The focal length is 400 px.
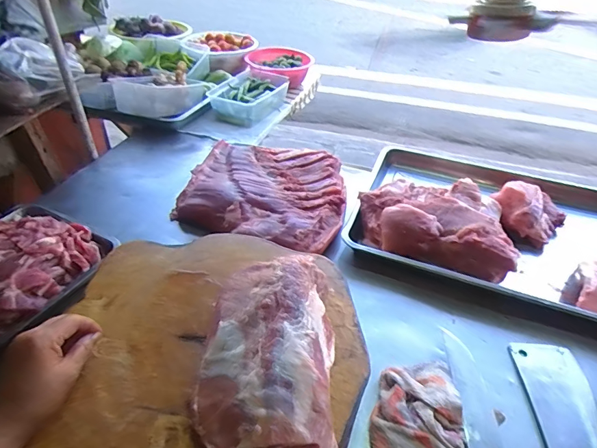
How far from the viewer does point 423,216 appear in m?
0.712

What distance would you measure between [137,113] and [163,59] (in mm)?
393

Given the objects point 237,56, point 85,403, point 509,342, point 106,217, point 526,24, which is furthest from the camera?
point 237,56

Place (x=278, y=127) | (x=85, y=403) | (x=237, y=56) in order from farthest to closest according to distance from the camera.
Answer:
(x=278, y=127)
(x=237, y=56)
(x=85, y=403)

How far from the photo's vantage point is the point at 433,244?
0.702 m

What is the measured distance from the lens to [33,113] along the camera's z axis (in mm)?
831

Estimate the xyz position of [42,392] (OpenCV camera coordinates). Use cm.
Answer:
(-25.3, 16.6, 39.3)

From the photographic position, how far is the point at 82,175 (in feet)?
2.959

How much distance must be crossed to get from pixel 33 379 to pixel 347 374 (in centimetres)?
33.0

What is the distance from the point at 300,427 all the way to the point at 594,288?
55.4 cm

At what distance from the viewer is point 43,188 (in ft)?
3.371

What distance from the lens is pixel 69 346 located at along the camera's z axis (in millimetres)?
440

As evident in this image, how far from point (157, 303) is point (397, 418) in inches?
13.58

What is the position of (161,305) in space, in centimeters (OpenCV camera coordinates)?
(-18.2, 10.9, 53.0)

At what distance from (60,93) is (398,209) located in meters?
0.784

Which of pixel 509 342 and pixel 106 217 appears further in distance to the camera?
pixel 106 217

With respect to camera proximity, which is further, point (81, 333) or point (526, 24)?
point (526, 24)

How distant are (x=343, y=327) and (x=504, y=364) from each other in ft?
0.876

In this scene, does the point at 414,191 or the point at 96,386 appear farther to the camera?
the point at 414,191

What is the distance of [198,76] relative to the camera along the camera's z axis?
1246 mm

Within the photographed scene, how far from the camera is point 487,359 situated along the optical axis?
599mm

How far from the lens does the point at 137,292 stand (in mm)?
552

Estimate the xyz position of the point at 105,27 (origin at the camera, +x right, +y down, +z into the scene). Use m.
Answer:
(-0.698, -0.711, 1.442)
